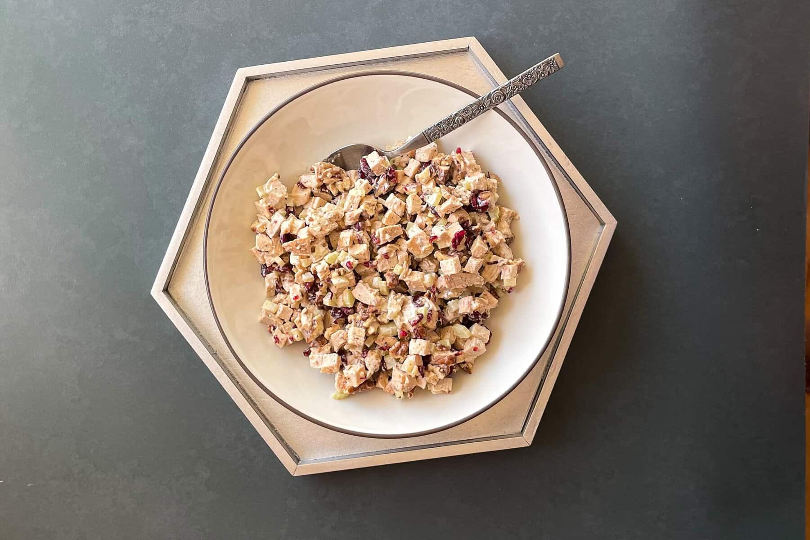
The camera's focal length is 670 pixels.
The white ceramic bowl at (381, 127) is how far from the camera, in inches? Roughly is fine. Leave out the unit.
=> 19
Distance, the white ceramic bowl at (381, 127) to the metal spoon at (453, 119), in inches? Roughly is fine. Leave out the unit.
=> 2
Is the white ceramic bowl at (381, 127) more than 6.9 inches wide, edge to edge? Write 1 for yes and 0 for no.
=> 1
